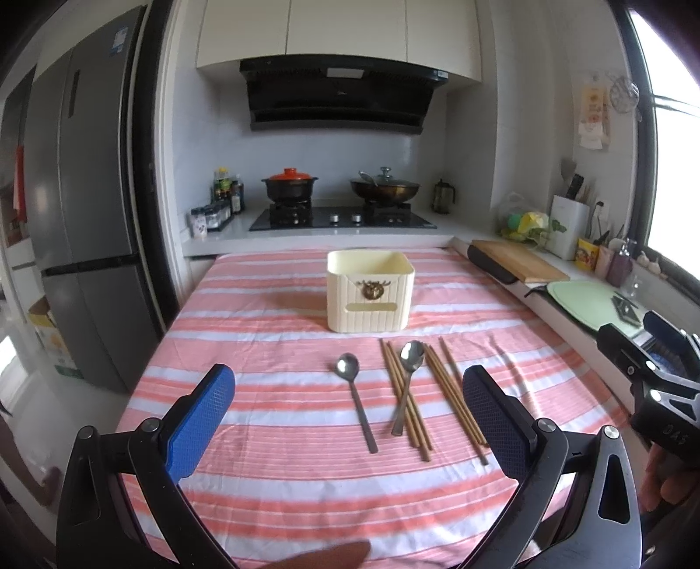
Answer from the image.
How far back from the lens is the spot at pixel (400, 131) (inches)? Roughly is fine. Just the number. 51
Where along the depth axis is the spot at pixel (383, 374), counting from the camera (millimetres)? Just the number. 425
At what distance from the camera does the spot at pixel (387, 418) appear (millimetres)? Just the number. 344
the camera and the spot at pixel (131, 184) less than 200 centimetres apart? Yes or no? Yes.
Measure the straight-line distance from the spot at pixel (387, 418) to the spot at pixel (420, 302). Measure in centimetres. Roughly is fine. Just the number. 34
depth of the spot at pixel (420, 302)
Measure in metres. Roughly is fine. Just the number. 0.62
